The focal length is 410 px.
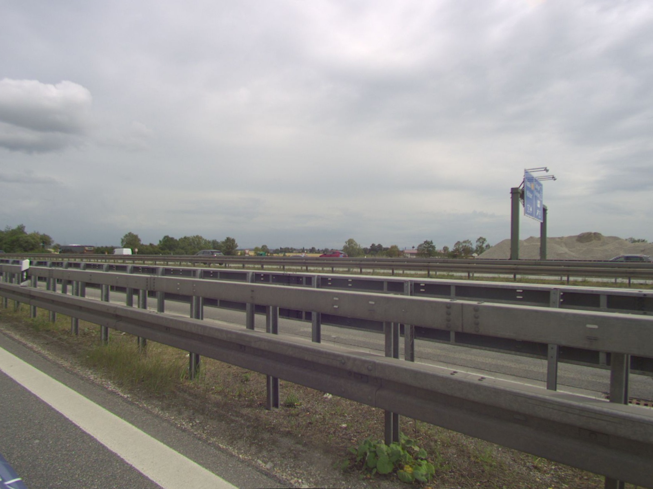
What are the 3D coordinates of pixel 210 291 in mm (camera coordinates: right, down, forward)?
(-4193, 1642, 14498)

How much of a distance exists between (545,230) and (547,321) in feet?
151

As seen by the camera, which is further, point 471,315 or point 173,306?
point 173,306

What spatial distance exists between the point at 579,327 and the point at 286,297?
747 centimetres

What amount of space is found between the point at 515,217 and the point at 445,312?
99.2 feet

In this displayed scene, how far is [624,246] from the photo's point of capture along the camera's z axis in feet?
236

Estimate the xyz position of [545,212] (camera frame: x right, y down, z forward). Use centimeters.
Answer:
(2541, -358, 4913)

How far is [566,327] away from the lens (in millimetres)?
8009

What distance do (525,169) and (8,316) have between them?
39.0m

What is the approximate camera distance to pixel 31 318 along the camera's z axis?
866 centimetres

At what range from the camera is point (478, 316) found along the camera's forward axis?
30.2 ft

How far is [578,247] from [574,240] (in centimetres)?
255

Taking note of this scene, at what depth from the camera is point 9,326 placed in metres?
7.94

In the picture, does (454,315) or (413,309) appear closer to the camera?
(454,315)

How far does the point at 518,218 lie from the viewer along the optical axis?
36.2m

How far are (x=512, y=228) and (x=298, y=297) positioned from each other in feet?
96.4

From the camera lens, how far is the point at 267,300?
38.8 feet

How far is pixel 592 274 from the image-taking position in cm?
1662

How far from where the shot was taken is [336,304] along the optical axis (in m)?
10.9

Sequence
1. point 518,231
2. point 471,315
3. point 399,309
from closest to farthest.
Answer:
point 471,315 → point 399,309 → point 518,231

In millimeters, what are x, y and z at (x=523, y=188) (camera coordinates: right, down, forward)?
(17638, -4917, 37818)

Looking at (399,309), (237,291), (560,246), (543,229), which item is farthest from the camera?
(560,246)

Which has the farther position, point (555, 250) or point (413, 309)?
point (555, 250)
